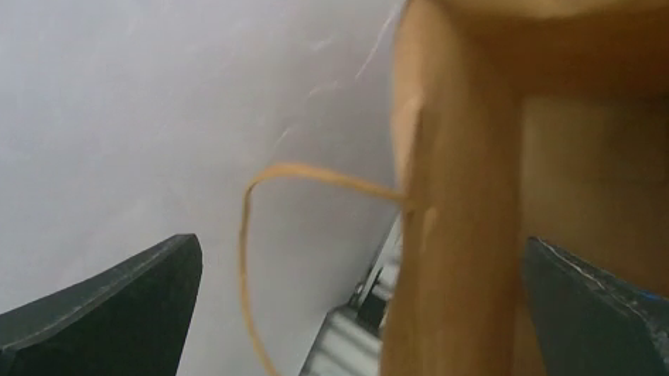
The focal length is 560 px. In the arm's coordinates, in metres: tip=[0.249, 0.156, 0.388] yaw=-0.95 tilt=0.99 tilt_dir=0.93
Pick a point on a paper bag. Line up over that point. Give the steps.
Paper bag: pixel (565, 53)
Spot straight below the gripper: (542, 219)
Offset right in the image: about 0.036 m
Offset up in the image: about 0.098 m
Image right, in the arm's axes = (cos(yaw), sin(yaw)) = (cos(-0.95), sin(-0.95)) = (0.582, -0.813)
Image up, in the arm's axes = (-sin(yaw), cos(yaw)) = (0.813, 0.582)
Move = offset right * image right + offset up * image up = 0.036 * (0.582, -0.813) + 0.098 * (0.813, 0.582) = (0.101, 0.028) m
New position = tip + move = (0.249, 0.156) + (0.101, 0.028) = (0.350, 0.184) m
Distance to move = sqrt(0.101^2 + 0.028^2) = 0.105 m
Lined up to begin with (within 0.02 m)? 0.105 >= 0.02, so no
